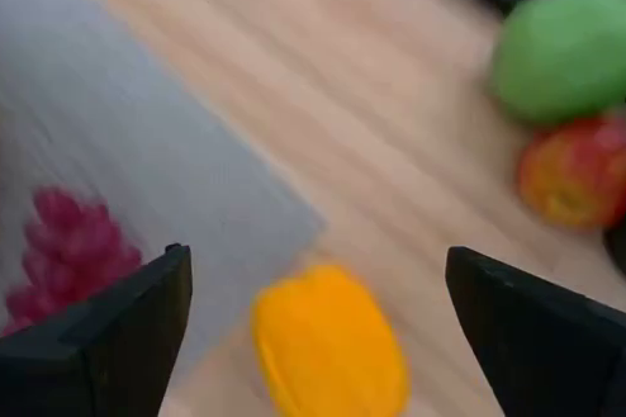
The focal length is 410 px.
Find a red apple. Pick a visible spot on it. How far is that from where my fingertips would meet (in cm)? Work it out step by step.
Where the fingertips would meet: pixel (327, 261), depth ≈ 10.9 cm
Red apple: pixel (587, 162), depth ≈ 21.7 cm
Ahead = object depth − fingertip depth = 21.7 − 10.9 = 10.8 cm
Right of the fingertips ≈ 14.9 cm
Down from the fingertips ≈ -3.4 cm
Total distance = √(ahead² + right² + down²) = √(10.8² + 14.9² + (-3.4)²) = 18.7 cm
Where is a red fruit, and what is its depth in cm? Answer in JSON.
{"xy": [57, 207], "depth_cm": 23.1}
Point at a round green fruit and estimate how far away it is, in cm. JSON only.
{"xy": [573, 57], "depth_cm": 22.5}
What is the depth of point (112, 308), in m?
0.07
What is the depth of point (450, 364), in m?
0.24
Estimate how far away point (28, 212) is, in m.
0.27
